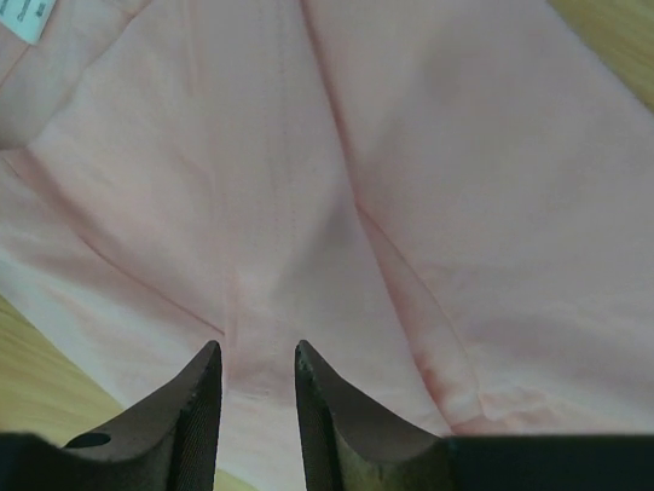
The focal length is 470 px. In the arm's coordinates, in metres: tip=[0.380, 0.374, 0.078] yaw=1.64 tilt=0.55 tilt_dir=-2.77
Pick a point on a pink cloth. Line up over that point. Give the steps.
Pink cloth: pixel (405, 186)
Where the gripper would land: (279, 301)
Error right in the picture ≈ 0.046 m
Error up in the picture ≈ 0.046 m
Picture right, in the arm's axes = (cos(yaw), sin(yaw)) = (cos(1.64), sin(1.64)) = (-0.069, 0.998)
Picture up, in the arm's axes = (-sin(yaw), cos(yaw)) = (-0.998, -0.069)
Move = error right · picture right + error up · picture up = 0.046 · (-0.069, 0.998) + 0.046 · (-0.998, -0.069) = (-0.049, 0.043) m
Target = tip + move = (0.380, 0.374) + (-0.049, 0.043) = (0.331, 0.417) m
Distance to move = √((-0.049)² + 0.043²) = 0.065 m
Lined up before moving (within 0.02 m)? 0.065 ≥ 0.02, so no
